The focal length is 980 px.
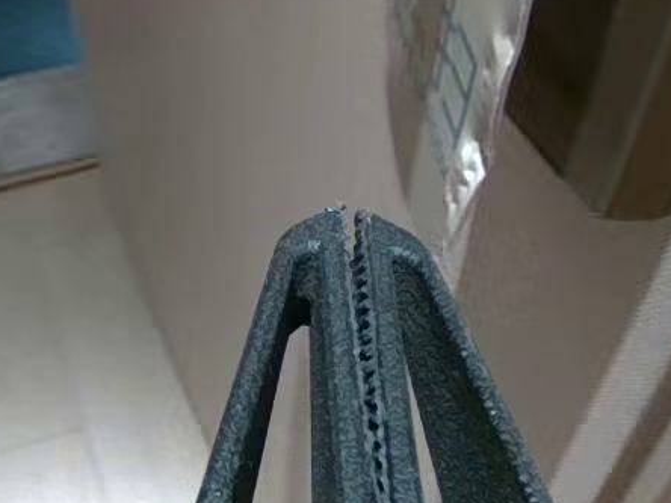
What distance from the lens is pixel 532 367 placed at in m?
0.32

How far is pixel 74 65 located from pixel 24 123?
13.9 cm

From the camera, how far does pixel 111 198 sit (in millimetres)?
1296

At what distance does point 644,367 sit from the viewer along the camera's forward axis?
26.4 centimetres

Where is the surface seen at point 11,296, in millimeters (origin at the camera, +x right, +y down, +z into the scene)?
(-436, 60, 1278)

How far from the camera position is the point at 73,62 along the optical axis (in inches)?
60.84

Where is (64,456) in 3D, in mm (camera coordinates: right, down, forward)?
(-323, 243, 1127)

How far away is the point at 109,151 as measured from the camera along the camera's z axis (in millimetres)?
1205

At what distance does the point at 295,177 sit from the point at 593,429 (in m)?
0.25

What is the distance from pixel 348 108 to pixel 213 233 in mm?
348

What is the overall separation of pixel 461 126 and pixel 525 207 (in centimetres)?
8.9

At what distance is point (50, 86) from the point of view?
1509mm

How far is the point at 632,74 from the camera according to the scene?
0.23m

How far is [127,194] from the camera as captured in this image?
1.16 meters

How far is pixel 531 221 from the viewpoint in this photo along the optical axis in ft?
0.98

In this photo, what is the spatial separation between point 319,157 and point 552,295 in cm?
19.0

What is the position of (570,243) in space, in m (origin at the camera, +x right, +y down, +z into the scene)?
(0.065, -0.002, 0.281)

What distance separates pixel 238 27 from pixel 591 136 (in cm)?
32.5
